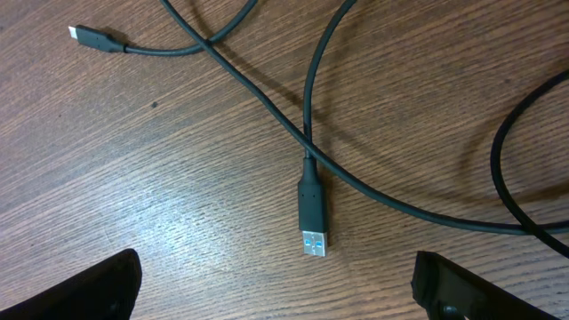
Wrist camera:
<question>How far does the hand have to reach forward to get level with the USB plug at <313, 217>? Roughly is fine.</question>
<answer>5 centimeters</answer>
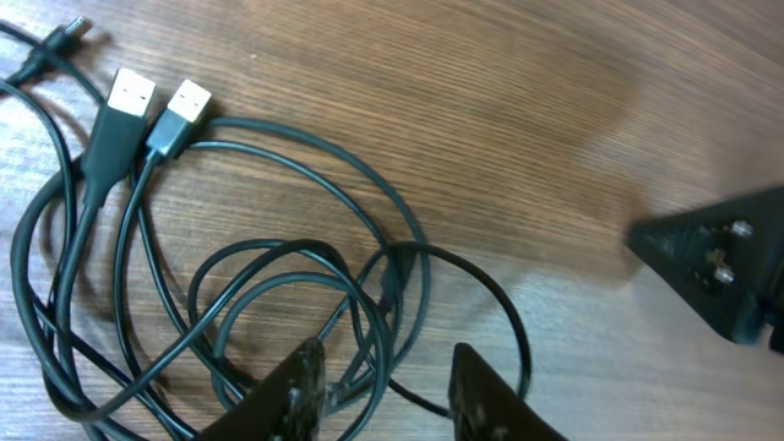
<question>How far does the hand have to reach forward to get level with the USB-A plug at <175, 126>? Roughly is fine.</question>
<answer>8 centimeters</answer>
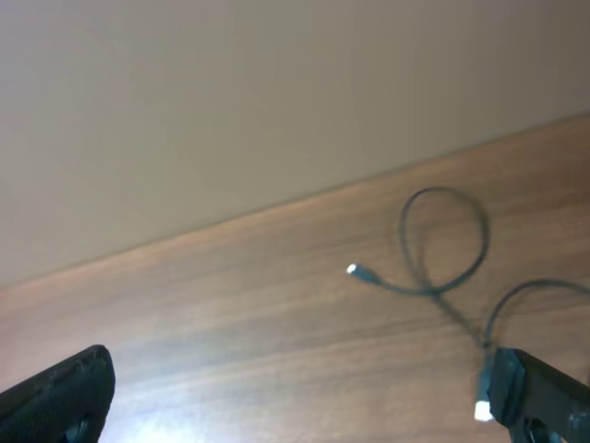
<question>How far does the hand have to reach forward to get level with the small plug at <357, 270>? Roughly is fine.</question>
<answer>34 centimeters</answer>
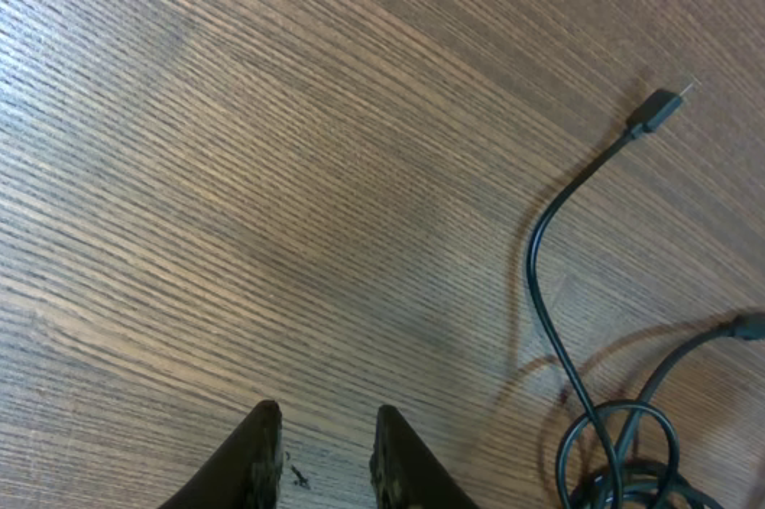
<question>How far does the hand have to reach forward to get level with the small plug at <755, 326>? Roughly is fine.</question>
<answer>12 centimeters</answer>
